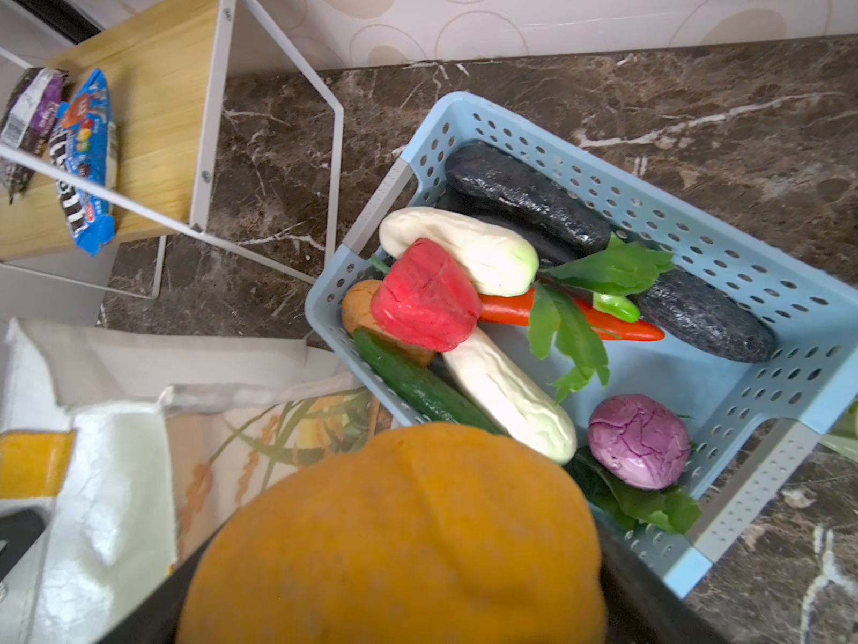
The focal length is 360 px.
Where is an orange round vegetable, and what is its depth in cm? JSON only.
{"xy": [420, 575], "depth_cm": 5.8}
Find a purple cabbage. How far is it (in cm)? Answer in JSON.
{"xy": [638, 439], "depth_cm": 22.6}
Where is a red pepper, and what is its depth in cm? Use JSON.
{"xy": [424, 307], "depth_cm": 23.5}
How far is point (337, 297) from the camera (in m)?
0.309
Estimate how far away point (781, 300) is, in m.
0.213
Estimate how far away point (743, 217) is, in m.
0.271
